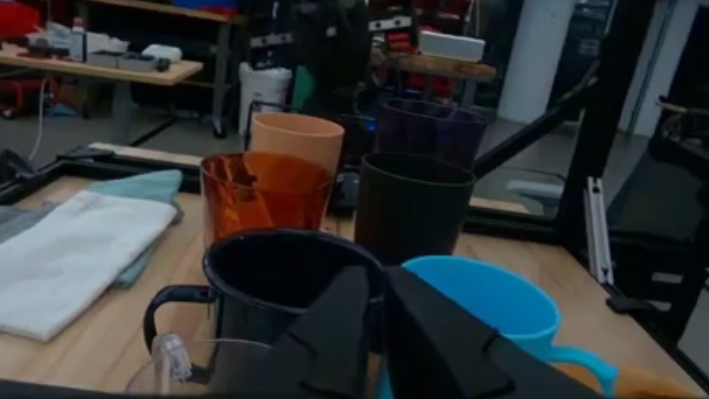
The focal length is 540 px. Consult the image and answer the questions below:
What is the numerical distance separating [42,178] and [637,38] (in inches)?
30.80

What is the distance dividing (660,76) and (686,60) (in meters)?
0.257

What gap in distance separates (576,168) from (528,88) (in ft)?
16.878

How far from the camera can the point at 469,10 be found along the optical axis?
4180 mm

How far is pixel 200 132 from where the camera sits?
441.6cm

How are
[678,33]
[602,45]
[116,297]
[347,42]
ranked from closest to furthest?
[116,297], [347,42], [602,45], [678,33]

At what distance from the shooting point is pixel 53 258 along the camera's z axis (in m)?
0.477

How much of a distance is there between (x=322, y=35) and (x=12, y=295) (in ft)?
1.175

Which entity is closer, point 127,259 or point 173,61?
point 127,259

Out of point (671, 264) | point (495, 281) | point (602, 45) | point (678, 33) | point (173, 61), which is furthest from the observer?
point (678, 33)

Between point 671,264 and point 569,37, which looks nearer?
point 671,264

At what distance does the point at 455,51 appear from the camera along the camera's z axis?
2.427 metres

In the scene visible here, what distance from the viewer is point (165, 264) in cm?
53.2

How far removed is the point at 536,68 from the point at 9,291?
5698 millimetres

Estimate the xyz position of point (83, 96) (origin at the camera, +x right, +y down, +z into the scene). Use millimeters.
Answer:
(-2141, -811, 4119)

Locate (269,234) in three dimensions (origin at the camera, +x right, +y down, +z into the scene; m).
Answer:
(-0.052, 0.022, 0.322)

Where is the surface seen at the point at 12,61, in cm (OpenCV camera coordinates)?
(-131.5, -52.8, 199.1)

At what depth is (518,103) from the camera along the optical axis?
18.404ft

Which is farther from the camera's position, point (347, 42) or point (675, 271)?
point (675, 271)

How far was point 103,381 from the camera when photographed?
0.360m

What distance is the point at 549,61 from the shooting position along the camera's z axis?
549.7cm

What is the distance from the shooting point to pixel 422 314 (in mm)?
83

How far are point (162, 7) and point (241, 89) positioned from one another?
2.795ft
